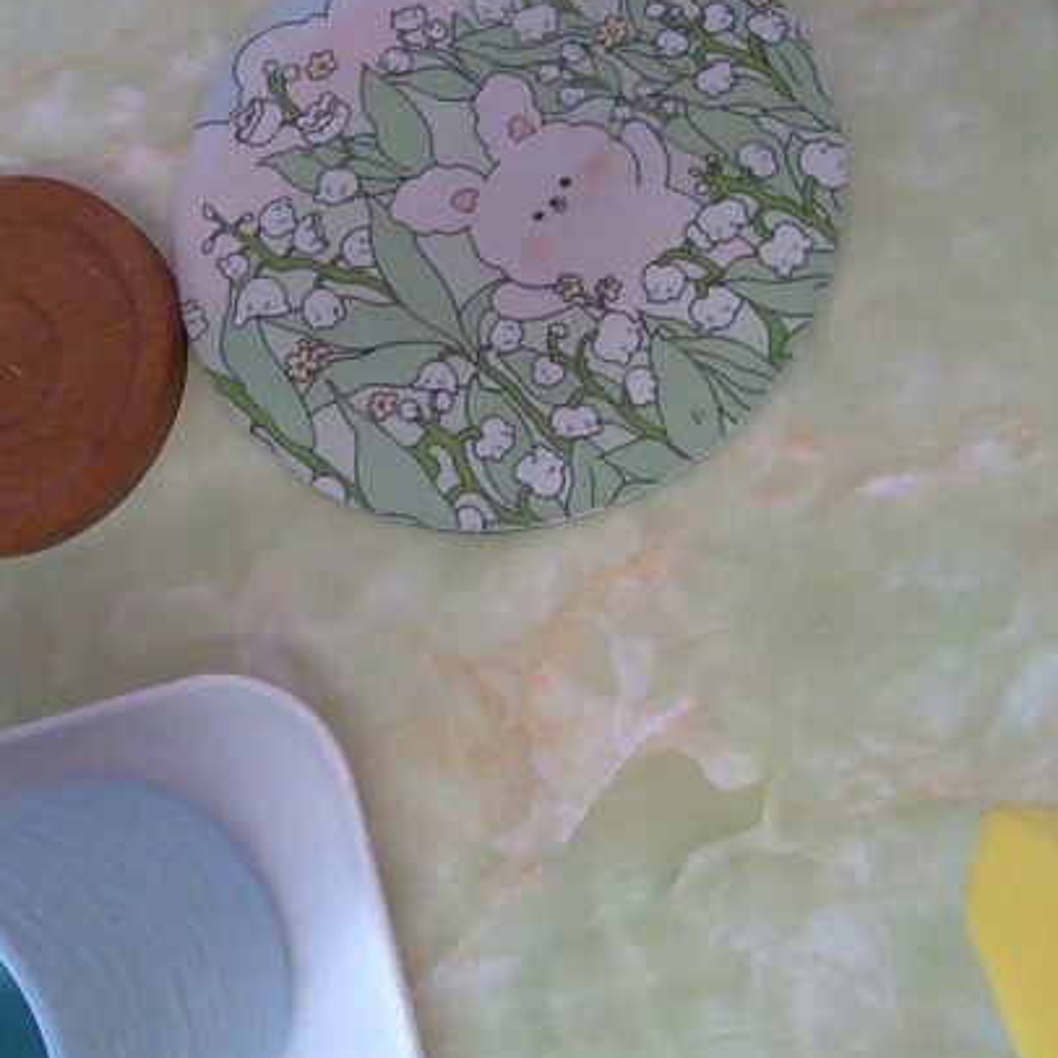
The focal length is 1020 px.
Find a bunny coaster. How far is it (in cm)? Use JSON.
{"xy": [509, 212], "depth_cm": 26.8}
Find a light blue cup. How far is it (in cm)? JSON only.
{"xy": [128, 923], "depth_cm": 19.4}
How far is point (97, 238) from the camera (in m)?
0.280
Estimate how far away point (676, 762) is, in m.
0.238
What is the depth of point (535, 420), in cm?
25.7
